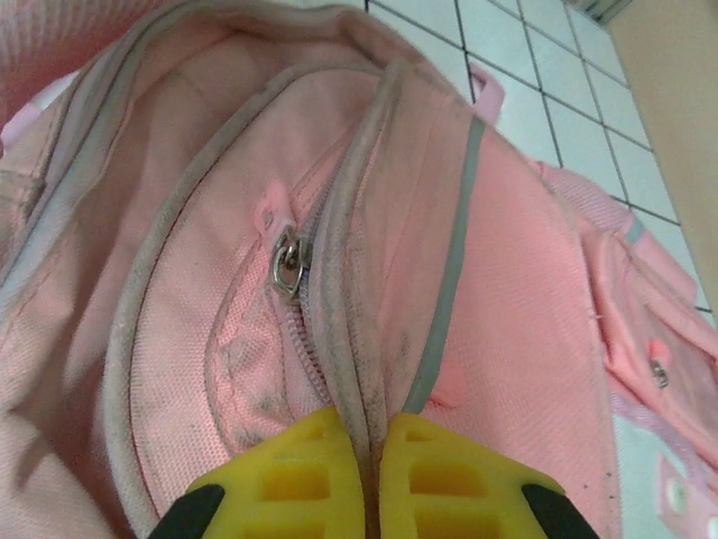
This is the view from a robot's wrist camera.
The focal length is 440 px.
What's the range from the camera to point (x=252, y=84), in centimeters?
about 15.3cm
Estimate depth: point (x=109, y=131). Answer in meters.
about 0.117m
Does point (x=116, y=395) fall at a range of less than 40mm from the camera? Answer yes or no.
no
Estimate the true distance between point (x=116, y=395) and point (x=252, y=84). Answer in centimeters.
about 11.0cm
